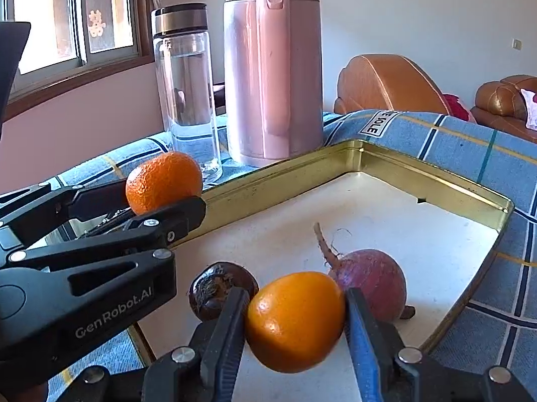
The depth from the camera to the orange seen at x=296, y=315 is 9.8 centimeters.
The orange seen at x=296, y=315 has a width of 3.8 centimeters.
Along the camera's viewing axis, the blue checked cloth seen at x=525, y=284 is 20.2 centimeters out.
